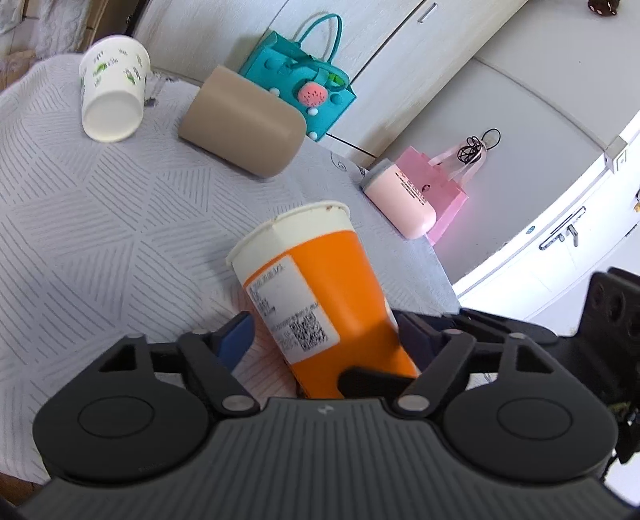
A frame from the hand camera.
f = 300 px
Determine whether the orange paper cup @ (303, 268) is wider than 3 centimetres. Yes
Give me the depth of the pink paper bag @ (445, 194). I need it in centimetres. 86.1 centimetres
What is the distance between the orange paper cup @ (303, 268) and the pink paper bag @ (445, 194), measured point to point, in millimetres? 832 millimetres
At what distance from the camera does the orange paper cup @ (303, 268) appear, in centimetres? 14.3 centimetres
